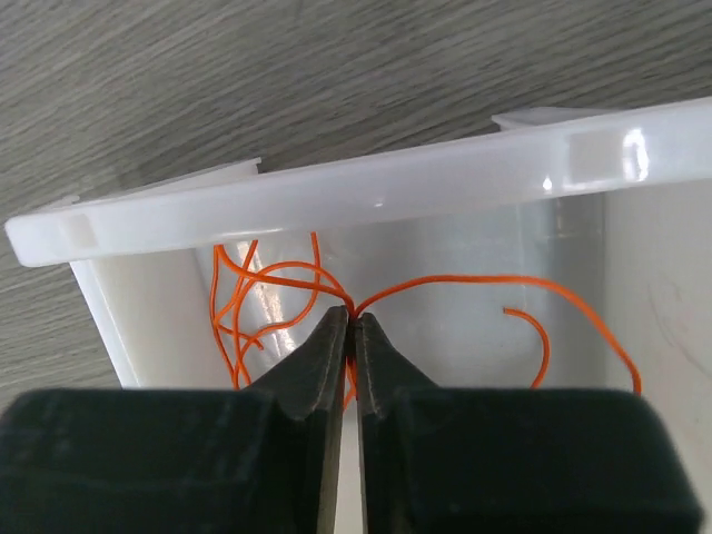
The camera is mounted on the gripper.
Looking at this photo, what's the depth of the point at [454, 379], in inches?
about 6.5 inches
Depth reading at the point at [97, 335], in inches?
about 7.5 inches
At what distance from the camera does the point at [374, 187] appear, in inches?
about 2.7 inches
